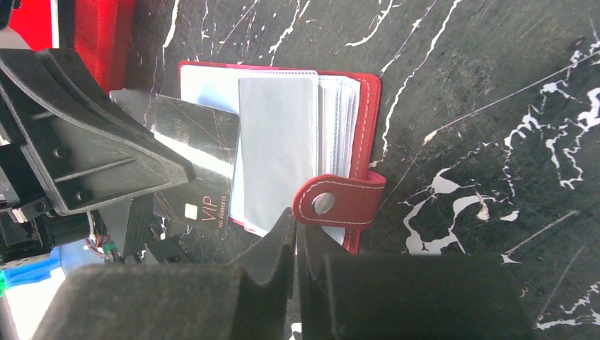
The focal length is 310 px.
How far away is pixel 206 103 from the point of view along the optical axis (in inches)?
7.87

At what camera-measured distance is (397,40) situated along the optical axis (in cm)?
12.0

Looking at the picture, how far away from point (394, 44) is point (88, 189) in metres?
0.201

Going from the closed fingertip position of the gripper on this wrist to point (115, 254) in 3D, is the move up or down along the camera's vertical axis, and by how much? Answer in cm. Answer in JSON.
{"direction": "down", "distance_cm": 10.0}

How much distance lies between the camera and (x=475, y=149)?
4.31 inches

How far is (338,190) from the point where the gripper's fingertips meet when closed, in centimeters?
3.7

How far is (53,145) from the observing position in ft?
0.601

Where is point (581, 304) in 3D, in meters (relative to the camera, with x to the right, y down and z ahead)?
(0.091, 0.042, 0.098)

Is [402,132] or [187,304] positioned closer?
[187,304]

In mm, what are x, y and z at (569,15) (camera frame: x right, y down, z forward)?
(77, -45, 87)

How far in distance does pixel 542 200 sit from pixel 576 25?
0.052 m

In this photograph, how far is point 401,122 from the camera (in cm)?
12.5

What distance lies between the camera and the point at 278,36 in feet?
0.524

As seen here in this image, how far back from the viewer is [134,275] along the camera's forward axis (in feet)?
0.108

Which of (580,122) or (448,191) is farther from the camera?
(448,191)

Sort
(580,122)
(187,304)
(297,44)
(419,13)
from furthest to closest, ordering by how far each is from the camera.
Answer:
(297,44) > (419,13) > (580,122) > (187,304)

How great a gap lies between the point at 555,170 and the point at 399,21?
0.075 metres

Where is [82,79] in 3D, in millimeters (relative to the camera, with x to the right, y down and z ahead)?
(-144, -62, 200)

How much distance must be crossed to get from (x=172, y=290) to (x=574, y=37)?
119 millimetres

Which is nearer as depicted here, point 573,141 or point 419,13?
point 573,141

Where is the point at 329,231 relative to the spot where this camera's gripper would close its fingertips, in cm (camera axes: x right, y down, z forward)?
(1.6, 0.9, 0.1)

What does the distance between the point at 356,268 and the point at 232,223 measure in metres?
0.200

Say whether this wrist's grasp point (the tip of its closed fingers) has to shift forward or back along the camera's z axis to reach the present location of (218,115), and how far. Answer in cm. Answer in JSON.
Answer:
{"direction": "forward", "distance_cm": 3.3}

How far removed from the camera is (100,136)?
185 millimetres

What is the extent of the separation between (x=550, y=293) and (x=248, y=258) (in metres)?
0.102

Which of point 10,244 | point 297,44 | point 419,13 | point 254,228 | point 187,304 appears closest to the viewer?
point 187,304

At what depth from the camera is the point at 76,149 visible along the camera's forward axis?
7.41 inches
